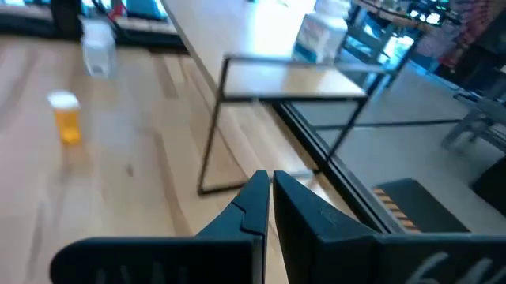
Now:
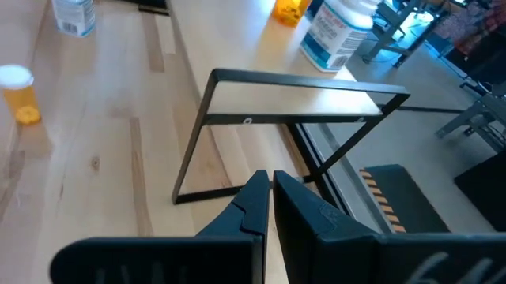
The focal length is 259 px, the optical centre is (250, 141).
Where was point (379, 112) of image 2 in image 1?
[364, 94]
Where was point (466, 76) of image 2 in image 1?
[457, 87]
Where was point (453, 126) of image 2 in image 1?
[455, 134]
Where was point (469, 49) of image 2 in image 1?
[454, 62]
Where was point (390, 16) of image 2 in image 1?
[372, 42]
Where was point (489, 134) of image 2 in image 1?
[493, 137]
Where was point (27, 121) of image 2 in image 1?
[71, 140]
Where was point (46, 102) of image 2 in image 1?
[84, 127]
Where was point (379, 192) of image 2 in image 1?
[396, 207]
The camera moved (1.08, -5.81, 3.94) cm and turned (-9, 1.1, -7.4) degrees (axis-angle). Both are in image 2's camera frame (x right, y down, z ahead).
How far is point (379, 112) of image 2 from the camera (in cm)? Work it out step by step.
In image 1: (364, 94)
Lens distortion: small
Corrected for the turn = (364, 94) rotated by (9, -1.1, 7.4) degrees = (370, 67)
Disparity in y = 67 − 112 = -45 px
Pixels from centre = 67 − 141 = -74 px
Depth = (focal length × move down − pixels from centre × move ahead) / disparity = (259 × (-5.81) − (-74) × 3.94) / (-45) = (-1504.79 − (-291.56)) / (-45) = -1213.23 / (-45) = 27.0 cm
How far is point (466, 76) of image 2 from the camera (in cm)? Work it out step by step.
In image 1: (457, 87)
Lens distortion: small
Corrected for the turn = (457, 87) rotated by (9, -1.1, 7.4) degrees = (465, 72)
Disparity in y = 72 − 76 = -4 px, too small to triangulate
Depth ≈ 362.3 cm
